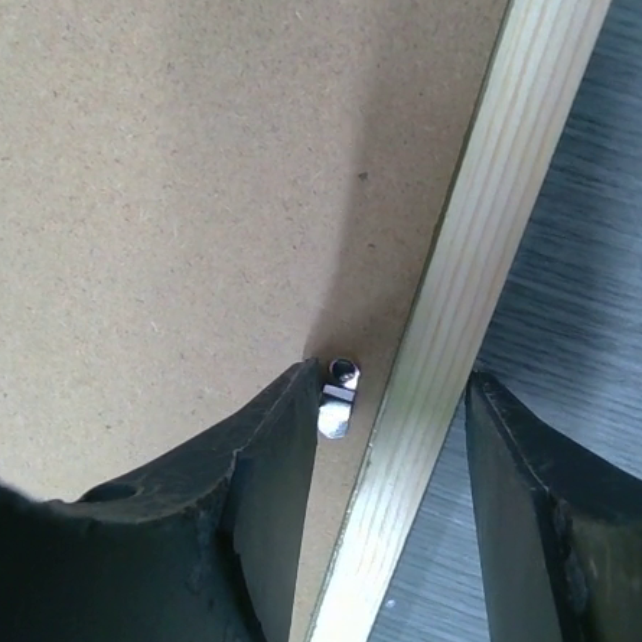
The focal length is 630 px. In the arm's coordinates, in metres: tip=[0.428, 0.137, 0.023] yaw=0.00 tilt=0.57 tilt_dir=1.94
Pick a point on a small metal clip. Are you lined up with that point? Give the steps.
Small metal clip: at (342, 377)
Going straight down, the gripper lands at: (390, 381)
Gap right in the image ≈ -0.013 m
Gap up in the image ≈ -0.002 m
Image right, in the arm's axes = (cos(yaw), sin(yaw)) = (cos(0.00), sin(0.00)) = (1.000, 0.000)
Image up, in the arm's axes = (-sin(yaw), cos(yaw)) = (0.000, 1.000)
Move = gap right · image right + gap up · image up = -0.013 · (1.000, 0.000) + (-0.002) · (0.000, 1.000) = (-0.013, -0.002) m
Goal = tip + move = (0.428, 0.137) + (-0.013, -0.002) = (0.415, 0.135) m
Distance to move = √((-0.013)² + (-0.002)²) = 0.013 m
Lined up (within 0.02 m)? 0.013 < 0.02, so yes
